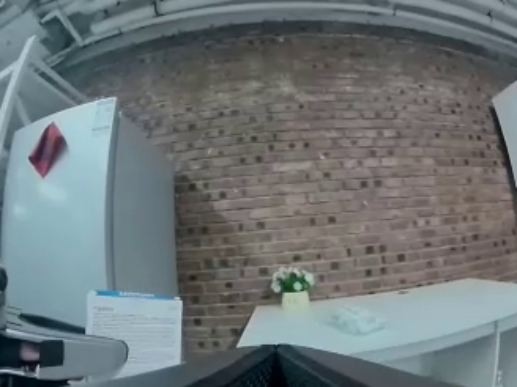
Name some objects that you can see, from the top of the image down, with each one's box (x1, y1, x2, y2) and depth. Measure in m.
- white refrigerator: [0, 99, 177, 330]; 0.558 m
- white flower pot: [282, 291, 309, 310]; 1.005 m

